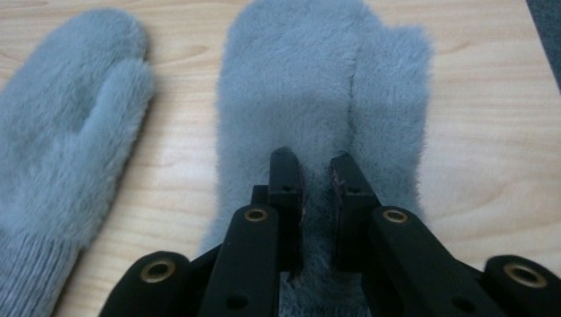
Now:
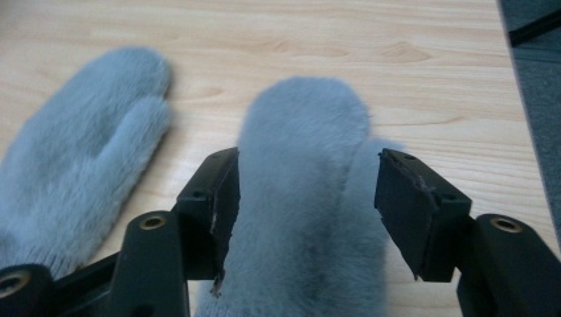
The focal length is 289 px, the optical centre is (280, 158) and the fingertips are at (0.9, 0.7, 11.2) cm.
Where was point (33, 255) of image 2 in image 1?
[28, 243]
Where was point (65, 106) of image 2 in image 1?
[32, 80]
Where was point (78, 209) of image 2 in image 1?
[69, 189]
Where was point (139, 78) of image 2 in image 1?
[112, 41]
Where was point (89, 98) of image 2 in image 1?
[58, 69]
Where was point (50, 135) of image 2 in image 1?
[21, 113]
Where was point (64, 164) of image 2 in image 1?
[43, 143]
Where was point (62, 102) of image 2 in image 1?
[29, 76]
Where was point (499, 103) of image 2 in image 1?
[507, 23]
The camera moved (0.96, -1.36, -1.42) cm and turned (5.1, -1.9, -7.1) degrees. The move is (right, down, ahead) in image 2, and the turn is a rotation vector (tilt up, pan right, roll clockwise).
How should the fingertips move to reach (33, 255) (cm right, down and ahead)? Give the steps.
Match in image 1: (28, 243)
Lens distortion: small
With the camera's turn undone = (28, 243) rotated by (-5.1, 1.9, 7.1) degrees = (28, 237)
Disparity in y = 237 - 255 = -18 px
Pixels from centre = 237 - 158 = 79 px
Depth = (focal length * move down - pixels from centre * move ahead) / disparity = (289 * (-1.36) - 79 * (-1.42)) / (-18) = (-393.04 - (-112.18)) / (-18) = -280.86 / (-18) = 15.6 cm
Right of the camera ~ -13.5 cm
Down from the camera ~ 5.3 cm
Offset = (right, down, depth) - fingertips = (-13.5, 5.3, 15.6) - (0.9, 0.7, 11.2) = (-14.4, 4.6, 4.4) cm
Between the fingers? no
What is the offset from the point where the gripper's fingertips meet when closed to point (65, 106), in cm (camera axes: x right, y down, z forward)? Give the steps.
Match in image 1: (32, 80)
Lens distortion: small
With the camera's turn undone = (32, 80) rotated by (-5.1, 1.9, 7.1) degrees = (63, 81)
Disparity in y = 81 - 106 = -25 px
Pixels from centre = 81 - 158 = -77 px
Depth = (focal length * move down - pixels from centre * move ahead) / disparity = (289 * (-1.36) - (-77) * (-1.42)) / (-25) = (-393.04 - 109.34) / (-25) = -502.38 / (-25) = 20.1 cm
Right of the camera ~ -15.1 cm
Down from the camera ~ -3.7 cm
Offset = (right, down, depth) - fingertips = (-15.1, -3.7, 20.1) - (0.9, 0.7, 11.2) = (-16.0, -4.4, 8.9) cm
Between the fingers? no
